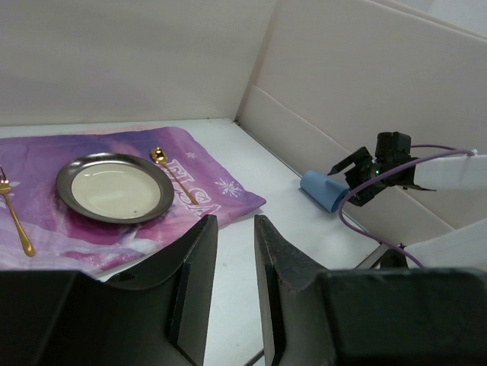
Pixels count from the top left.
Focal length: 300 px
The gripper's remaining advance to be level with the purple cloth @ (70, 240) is 15.8 centimetres.
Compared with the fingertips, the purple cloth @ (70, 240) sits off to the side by 28.3 centimetres left.
